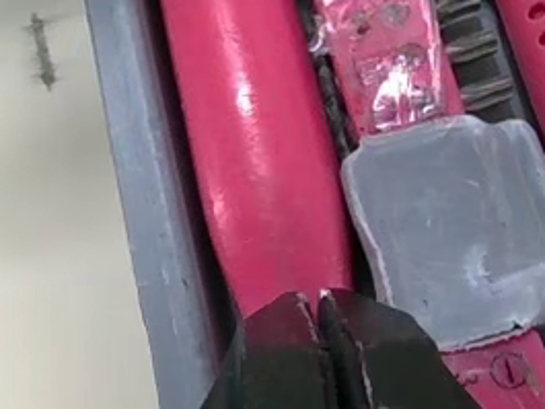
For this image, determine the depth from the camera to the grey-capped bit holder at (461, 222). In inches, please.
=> I'd estimate 4.1in.
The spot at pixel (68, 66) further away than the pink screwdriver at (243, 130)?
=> Yes.
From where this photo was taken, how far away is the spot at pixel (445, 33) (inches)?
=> I'd say 4.9in.
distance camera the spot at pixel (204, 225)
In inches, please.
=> 4.7in from the camera.
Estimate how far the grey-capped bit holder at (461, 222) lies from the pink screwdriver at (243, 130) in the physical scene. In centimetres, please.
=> I get 3.3cm.
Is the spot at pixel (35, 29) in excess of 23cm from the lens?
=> No.
